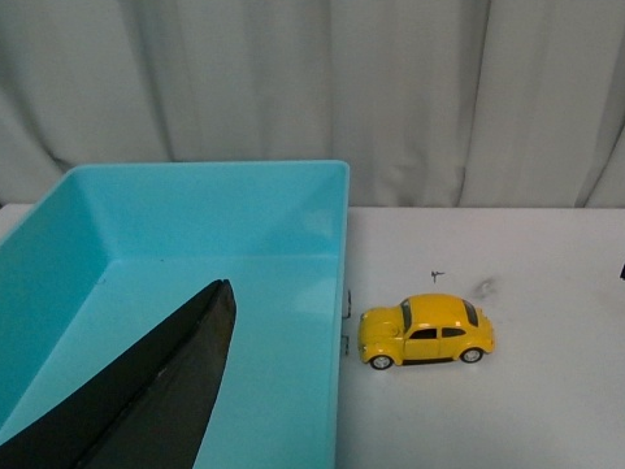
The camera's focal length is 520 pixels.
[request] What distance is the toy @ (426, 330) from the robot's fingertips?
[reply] 30 cm
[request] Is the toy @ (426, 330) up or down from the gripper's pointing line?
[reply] down
